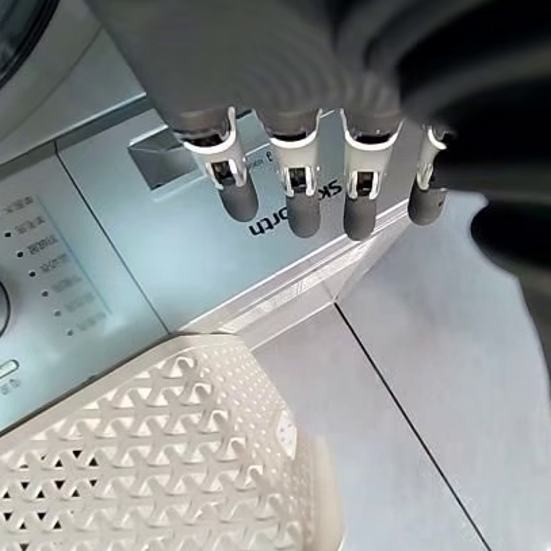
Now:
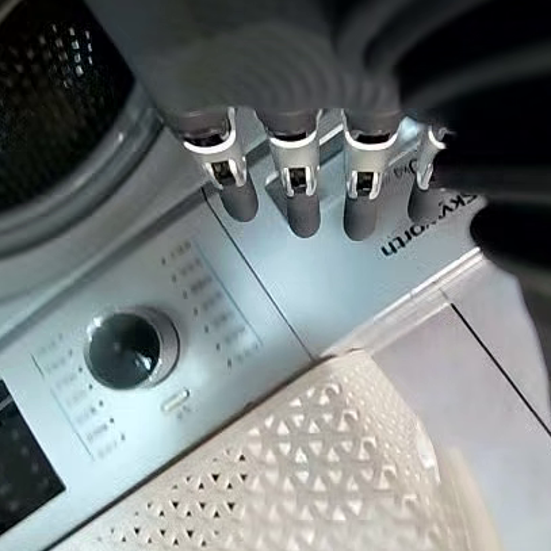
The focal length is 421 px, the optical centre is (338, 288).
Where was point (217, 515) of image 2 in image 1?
[41, 494]
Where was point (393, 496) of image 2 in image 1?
[239, 466]
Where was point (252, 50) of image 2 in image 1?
on the gripper
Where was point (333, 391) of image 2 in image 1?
[186, 365]
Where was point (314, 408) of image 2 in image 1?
[164, 380]
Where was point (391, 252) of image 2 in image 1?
[260, 231]
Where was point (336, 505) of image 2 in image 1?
[178, 478]
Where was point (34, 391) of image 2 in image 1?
out of view
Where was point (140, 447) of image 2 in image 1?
out of view
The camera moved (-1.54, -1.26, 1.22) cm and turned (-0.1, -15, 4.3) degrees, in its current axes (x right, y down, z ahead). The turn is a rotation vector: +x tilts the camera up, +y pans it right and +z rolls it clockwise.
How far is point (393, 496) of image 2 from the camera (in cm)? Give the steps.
In image 1: (239, 466)
Lens distortion: small
With the camera's turn undone = (239, 466) rotated by (0.1, 15, -4.3) degrees = (364, 464)
Disparity in y = 464 - 496 = -32 px
Pixels from centre = 464 - 288 = 176 px
Depth = (focal length * move down - pixels from centre * move ahead) / disparity = (421 * (-1.26) - 176 * 1.22) / (-32) = (-530.46 - 214.72) / (-32) = -745.18 / (-32) = 23.3 cm
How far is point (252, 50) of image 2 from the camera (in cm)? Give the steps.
In image 1: it moves with the camera, so can't triangulate
Depth: about 7.3 cm
